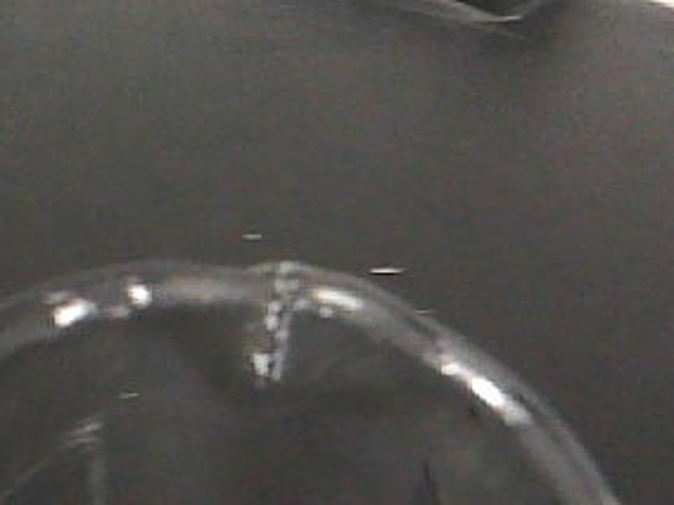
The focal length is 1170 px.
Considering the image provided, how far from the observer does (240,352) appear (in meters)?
0.109

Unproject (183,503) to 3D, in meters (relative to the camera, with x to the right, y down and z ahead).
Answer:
(-0.015, 0.025, 0.114)

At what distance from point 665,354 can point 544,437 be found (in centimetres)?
31.7

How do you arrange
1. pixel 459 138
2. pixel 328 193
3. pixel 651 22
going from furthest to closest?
pixel 651 22 > pixel 459 138 > pixel 328 193

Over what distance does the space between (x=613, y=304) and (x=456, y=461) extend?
32.7cm

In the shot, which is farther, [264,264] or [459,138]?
[459,138]

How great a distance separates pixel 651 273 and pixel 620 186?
0.061m

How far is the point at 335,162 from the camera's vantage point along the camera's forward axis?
1.519 feet

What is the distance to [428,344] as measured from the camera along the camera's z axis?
105mm

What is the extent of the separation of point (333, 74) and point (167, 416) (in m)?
0.427

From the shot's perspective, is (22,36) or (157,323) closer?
(157,323)

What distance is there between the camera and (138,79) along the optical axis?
0.488 metres

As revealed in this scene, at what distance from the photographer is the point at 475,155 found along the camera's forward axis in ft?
1.608

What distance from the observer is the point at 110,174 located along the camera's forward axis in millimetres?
424

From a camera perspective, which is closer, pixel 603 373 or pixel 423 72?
pixel 603 373

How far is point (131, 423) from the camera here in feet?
0.357

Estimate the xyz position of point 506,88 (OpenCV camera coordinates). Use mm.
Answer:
(76, -75, 543)

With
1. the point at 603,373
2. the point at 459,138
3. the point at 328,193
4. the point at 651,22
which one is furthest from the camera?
the point at 651,22

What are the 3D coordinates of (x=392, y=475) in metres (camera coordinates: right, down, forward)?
(0.005, 0.020, 0.109)

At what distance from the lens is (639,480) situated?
1.140 feet

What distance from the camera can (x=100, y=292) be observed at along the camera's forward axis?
0.106m

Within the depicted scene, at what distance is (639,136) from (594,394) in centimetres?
19.0

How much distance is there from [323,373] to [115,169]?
0.331 metres
